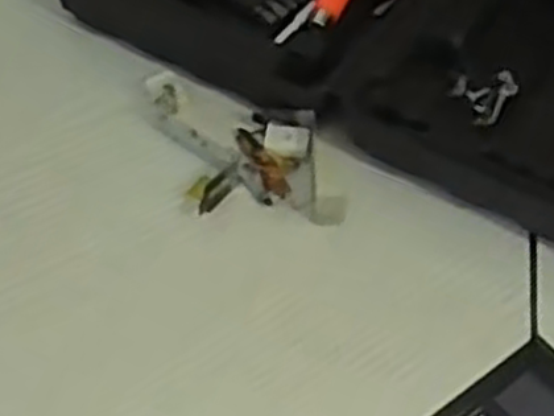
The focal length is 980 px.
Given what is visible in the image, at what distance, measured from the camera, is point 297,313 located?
15.48 inches

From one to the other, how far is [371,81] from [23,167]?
0.16 metres

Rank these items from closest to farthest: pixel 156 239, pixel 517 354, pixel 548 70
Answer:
pixel 517 354, pixel 156 239, pixel 548 70

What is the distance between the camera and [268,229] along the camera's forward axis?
414 millimetres

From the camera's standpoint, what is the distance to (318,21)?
0.47 metres

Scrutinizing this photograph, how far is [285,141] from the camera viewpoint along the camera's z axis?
43.9cm

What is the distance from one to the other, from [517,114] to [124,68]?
18.9cm

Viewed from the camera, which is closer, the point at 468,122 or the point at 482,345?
the point at 482,345

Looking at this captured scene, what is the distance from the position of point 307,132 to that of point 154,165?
0.228ft

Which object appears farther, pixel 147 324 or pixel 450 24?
pixel 450 24

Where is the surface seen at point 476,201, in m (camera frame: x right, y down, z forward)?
(0.085, -0.003, 0.413)

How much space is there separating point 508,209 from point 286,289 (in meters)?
0.10

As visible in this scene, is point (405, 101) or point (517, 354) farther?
point (405, 101)

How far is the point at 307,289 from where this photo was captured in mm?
399

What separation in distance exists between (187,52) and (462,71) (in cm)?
13.0

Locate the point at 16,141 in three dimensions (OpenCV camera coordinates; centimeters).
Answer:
(-11.8, -3.1, 45.8)

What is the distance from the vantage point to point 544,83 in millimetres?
456

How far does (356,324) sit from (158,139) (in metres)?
0.13

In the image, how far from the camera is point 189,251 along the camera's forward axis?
411mm

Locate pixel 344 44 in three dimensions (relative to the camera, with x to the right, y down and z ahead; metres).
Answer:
(0.032, -0.078, 0.462)

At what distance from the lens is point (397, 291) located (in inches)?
15.67

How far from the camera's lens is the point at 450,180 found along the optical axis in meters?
0.42

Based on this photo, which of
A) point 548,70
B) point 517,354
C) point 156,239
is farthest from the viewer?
point 548,70
